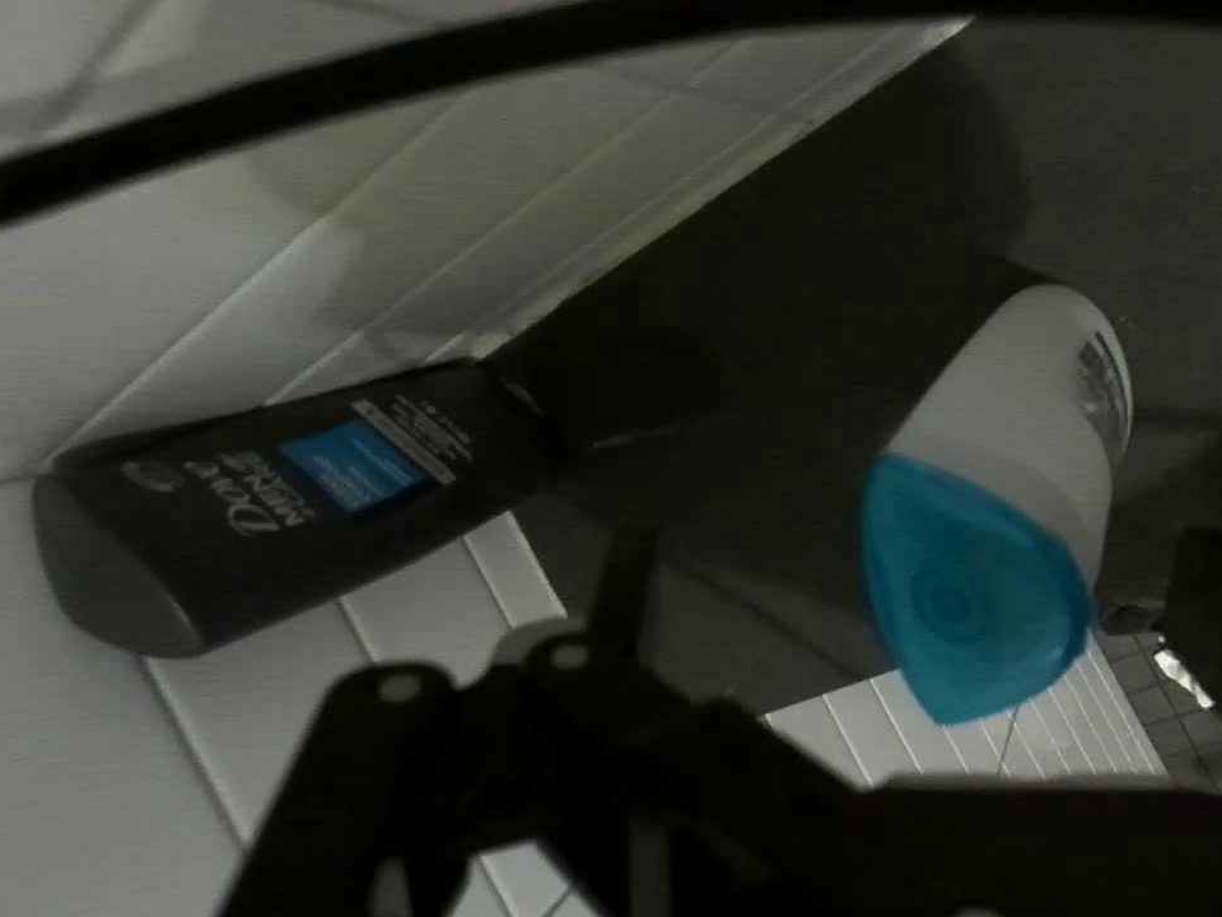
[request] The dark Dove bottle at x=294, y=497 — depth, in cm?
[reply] About 32.4 centimeters
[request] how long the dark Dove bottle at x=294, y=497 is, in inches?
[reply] About 7.7 inches
